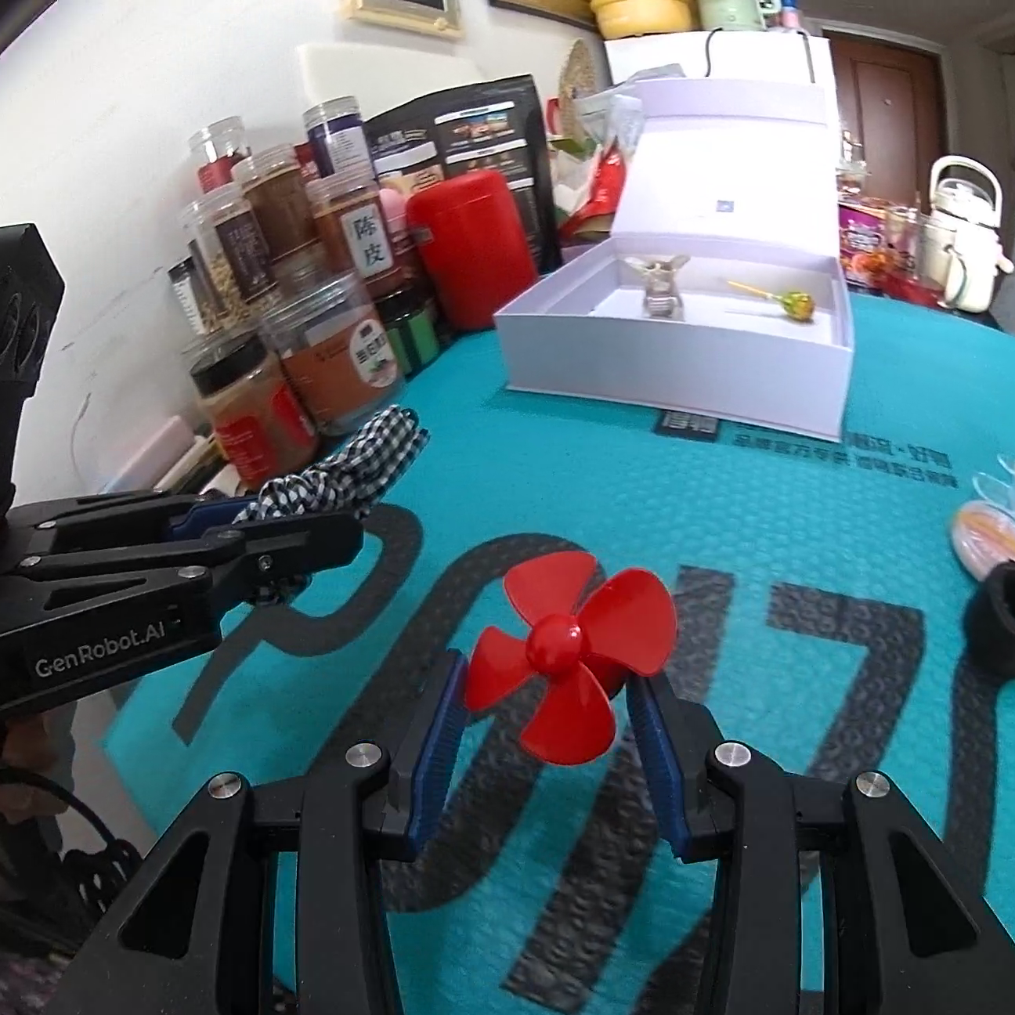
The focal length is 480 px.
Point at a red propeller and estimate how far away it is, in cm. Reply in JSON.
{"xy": [582, 651], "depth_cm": 10.2}
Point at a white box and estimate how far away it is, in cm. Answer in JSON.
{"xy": [730, 178], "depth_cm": 36.2}
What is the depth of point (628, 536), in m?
0.213
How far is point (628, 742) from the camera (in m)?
0.149
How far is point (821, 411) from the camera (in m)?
0.228
